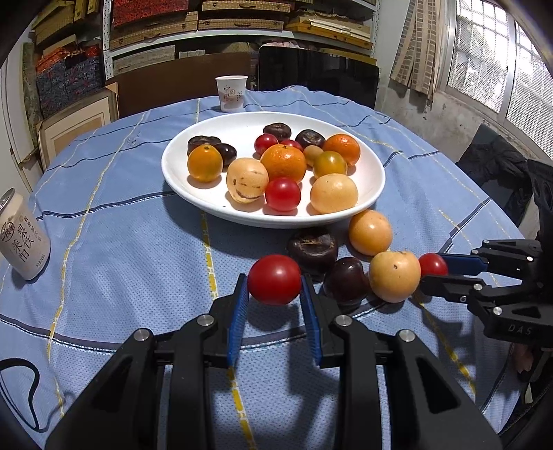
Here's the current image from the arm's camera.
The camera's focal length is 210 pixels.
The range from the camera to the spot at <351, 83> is 1231 mm.
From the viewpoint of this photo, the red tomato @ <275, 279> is 106 mm away.
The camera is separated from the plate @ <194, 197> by 151 mm.
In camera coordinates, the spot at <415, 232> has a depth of 197 mm.
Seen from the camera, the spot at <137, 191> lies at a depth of 213 mm.
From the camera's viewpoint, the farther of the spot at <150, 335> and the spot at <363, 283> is the spot at <363, 283>.
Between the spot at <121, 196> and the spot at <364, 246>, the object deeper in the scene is the spot at <121, 196>.
